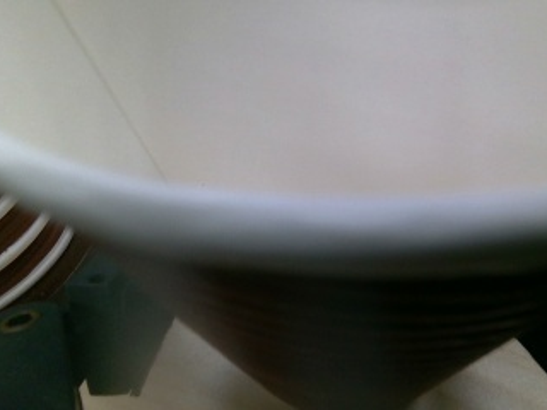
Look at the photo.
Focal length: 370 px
The depth of the spot at pixel 9,246 is 12 cm.
The z-distance from the camera to the spot at pixel 541,385 is 10 cm.
The spot at pixel 205,390 lies at roughly 12 cm from the camera.
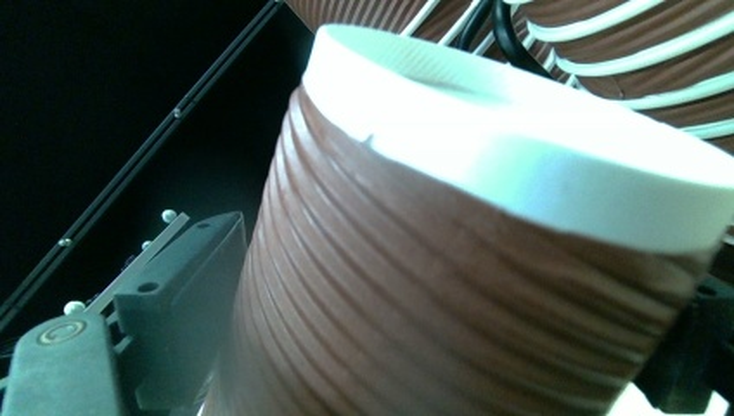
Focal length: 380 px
The depth of the spot at pixel 653,96 is 10 cm.
The z-distance from the camera to the spot at pixel 156,338 is 6 cm.
The spot at pixel 681,370 lies at roughly 7 cm from the camera.
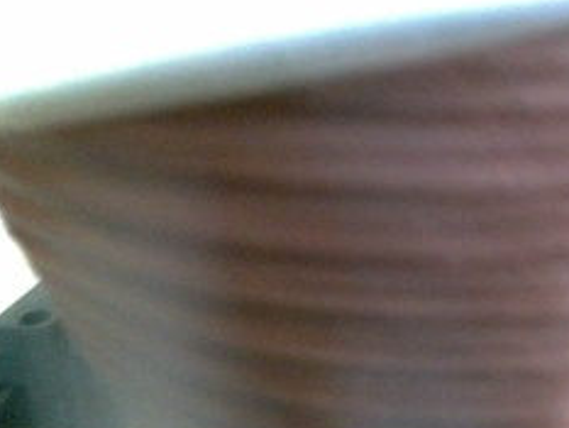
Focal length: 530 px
The depth of the spot at pixel 20,419 is 7 cm.
The z-distance from the camera to the spot at pixel 84,377 is 7 cm.
The spot at pixel 8,394 lies at roughly 7 cm from the camera.
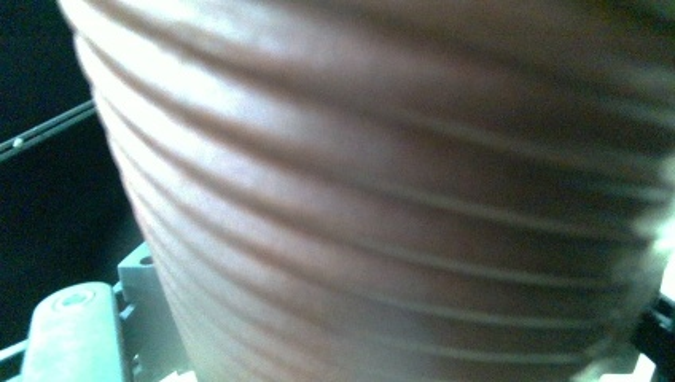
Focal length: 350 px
The depth of the spot at pixel 86,107 is 113 cm.
The z-distance from the camera to the spot at pixel 102,223 is 118 cm.
The spot at pixel 54,62 lies at roughly 109 cm from the camera.
